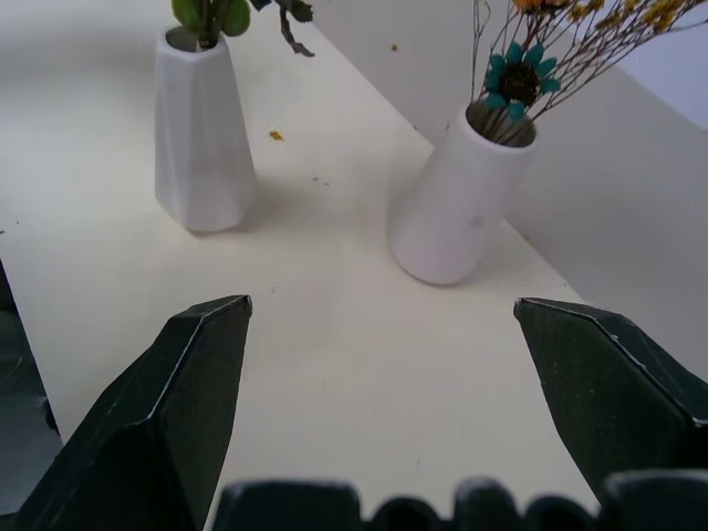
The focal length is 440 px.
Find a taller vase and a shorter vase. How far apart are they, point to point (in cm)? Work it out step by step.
Taller vase: at (205, 174), depth ≈ 31.1 cm
Shorter vase: at (444, 224), depth ≈ 32.1 cm
Offset across the image ≈ 17.5 cm
Depth offset = 32.1 − 31.1 = 1.0 cm
Total distance = √(offset across the image² + depth offset²) = √(17.5² + 1.0²) = 17.5 cm
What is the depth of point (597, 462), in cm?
7.3
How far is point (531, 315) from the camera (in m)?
0.10
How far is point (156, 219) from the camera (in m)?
0.36
